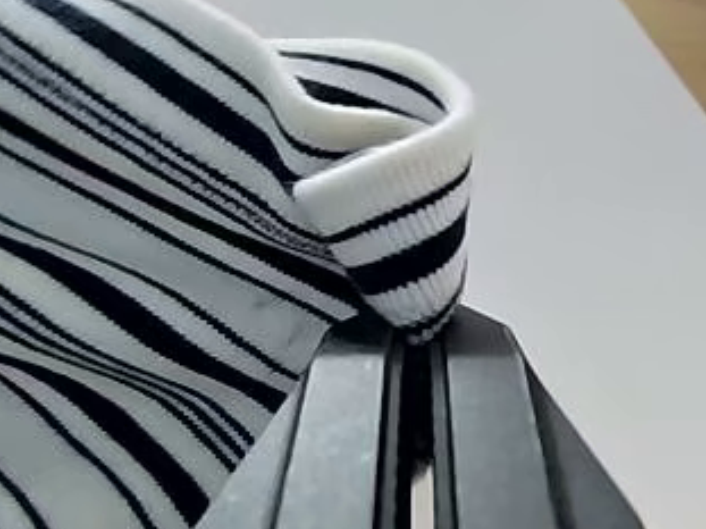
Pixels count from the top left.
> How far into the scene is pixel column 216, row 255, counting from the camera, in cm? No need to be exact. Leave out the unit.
10
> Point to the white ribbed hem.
column 389, row 185
